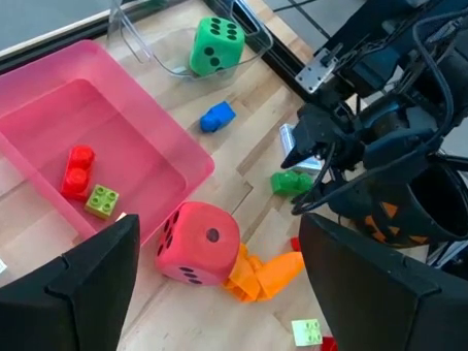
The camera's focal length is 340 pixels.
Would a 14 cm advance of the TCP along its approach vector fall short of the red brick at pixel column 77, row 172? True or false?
True
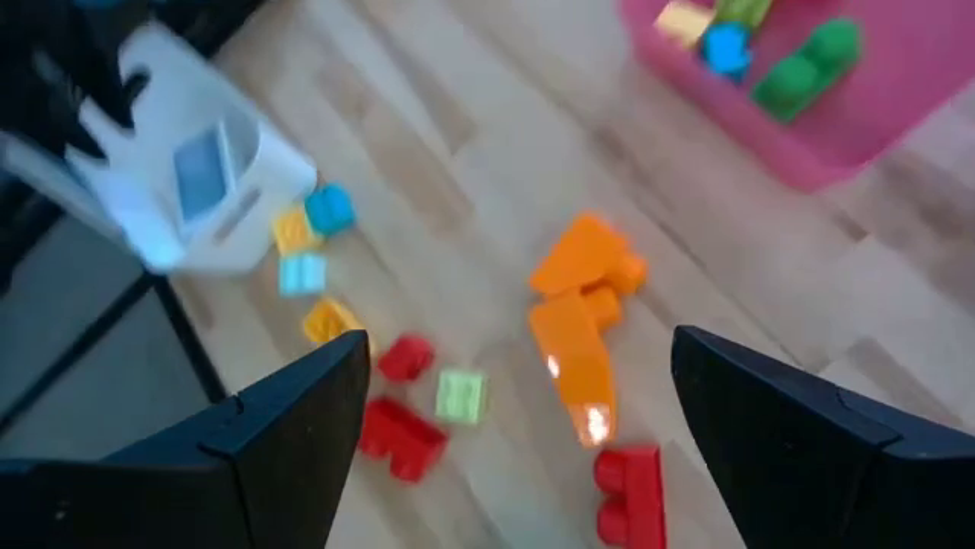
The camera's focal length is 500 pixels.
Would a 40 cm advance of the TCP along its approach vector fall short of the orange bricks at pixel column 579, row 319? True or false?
False
